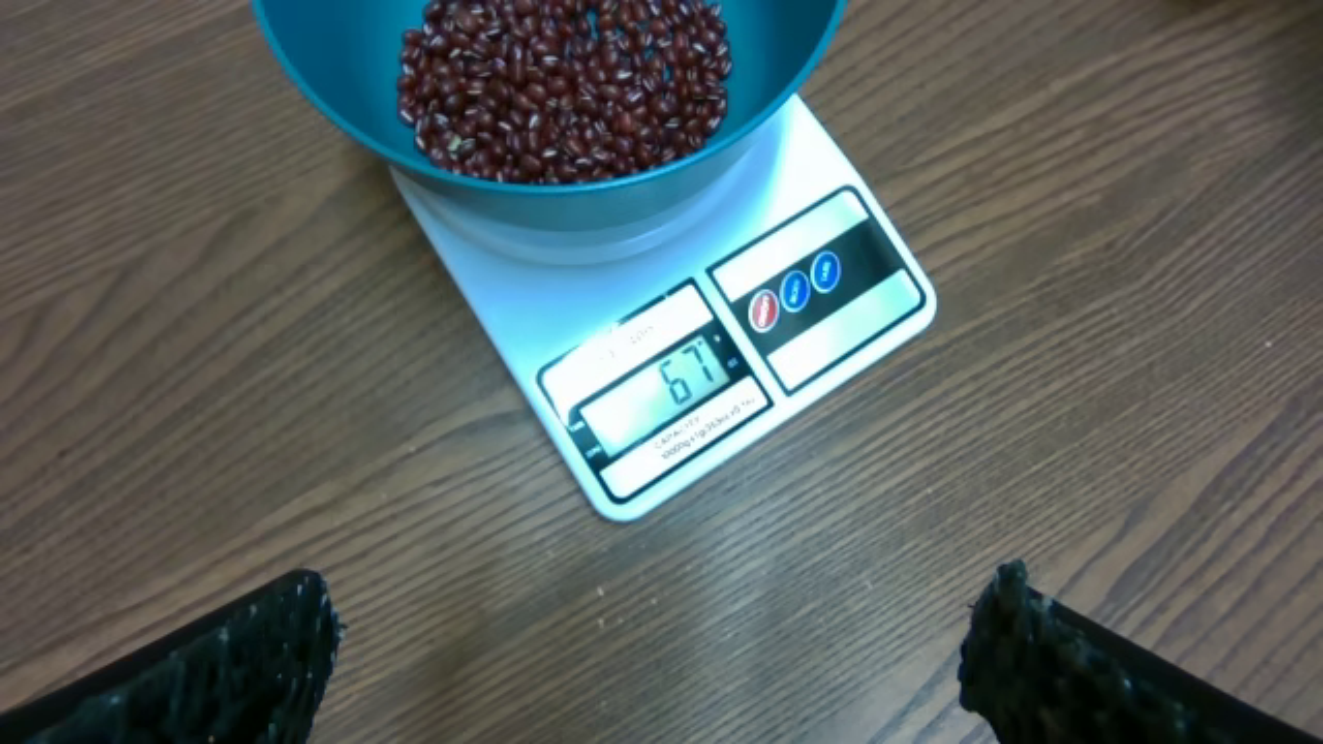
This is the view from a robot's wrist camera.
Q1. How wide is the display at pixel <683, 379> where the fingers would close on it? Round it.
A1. 2 cm

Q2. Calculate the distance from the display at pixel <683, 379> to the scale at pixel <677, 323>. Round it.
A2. 2 cm

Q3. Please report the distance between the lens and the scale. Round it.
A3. 24 cm

